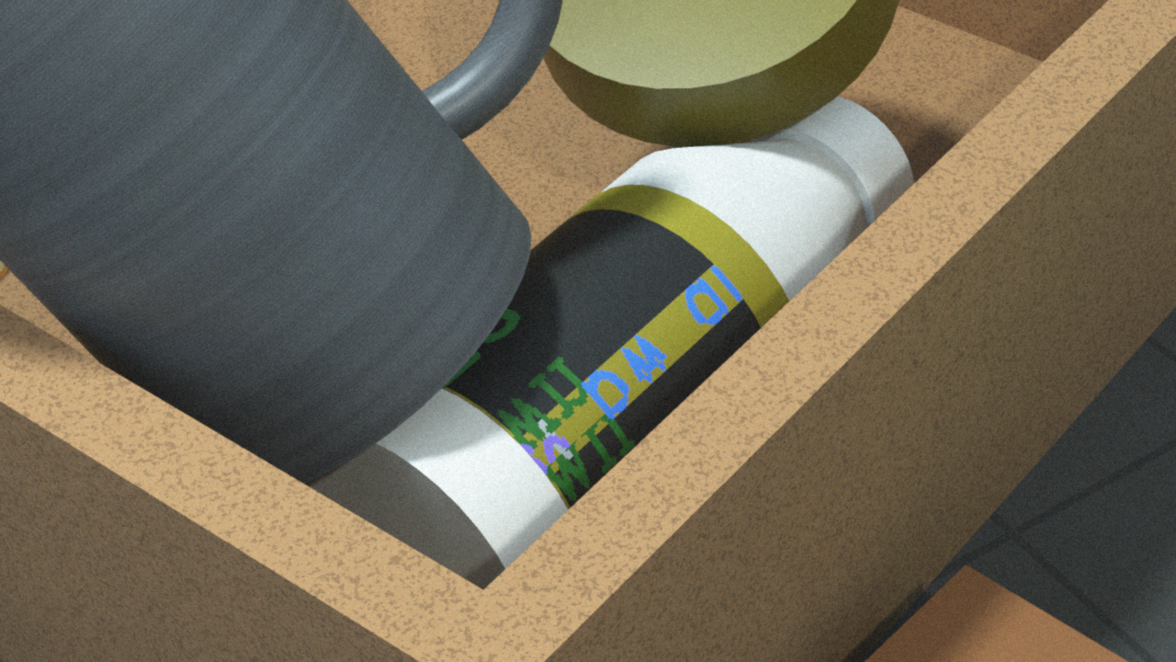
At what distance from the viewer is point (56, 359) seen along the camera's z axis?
1.112ft

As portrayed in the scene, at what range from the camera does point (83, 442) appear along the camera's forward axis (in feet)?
1.069

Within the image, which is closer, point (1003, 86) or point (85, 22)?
point (85, 22)

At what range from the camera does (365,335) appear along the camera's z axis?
340 mm

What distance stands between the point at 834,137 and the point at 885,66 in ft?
0.288

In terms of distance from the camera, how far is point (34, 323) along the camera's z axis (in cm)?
45.4

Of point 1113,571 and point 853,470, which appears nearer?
point 853,470

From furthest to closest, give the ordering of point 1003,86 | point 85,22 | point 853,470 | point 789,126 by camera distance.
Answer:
point 1003,86, point 789,126, point 853,470, point 85,22

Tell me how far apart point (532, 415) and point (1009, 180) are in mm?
82

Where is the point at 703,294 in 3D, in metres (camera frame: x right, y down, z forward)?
(0.019, -0.006, 0.381)

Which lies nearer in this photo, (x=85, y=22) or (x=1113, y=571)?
(x=85, y=22)

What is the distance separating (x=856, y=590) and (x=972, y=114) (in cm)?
15.2

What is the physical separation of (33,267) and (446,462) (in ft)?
0.221

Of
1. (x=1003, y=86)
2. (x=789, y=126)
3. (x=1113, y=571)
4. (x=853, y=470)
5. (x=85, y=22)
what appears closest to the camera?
(x=85, y=22)

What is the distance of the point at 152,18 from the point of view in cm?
31.8

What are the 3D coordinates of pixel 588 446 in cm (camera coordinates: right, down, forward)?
(0.0, 1.8, 36.1)

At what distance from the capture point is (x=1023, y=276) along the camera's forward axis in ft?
1.229

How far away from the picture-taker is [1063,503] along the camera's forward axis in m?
0.411

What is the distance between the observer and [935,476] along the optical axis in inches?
14.93

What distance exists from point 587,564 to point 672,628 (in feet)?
0.072

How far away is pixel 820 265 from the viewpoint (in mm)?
396

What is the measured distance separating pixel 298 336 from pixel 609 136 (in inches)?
6.48

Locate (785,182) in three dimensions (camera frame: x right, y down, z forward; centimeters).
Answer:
(3.4, -2.6, 40.1)
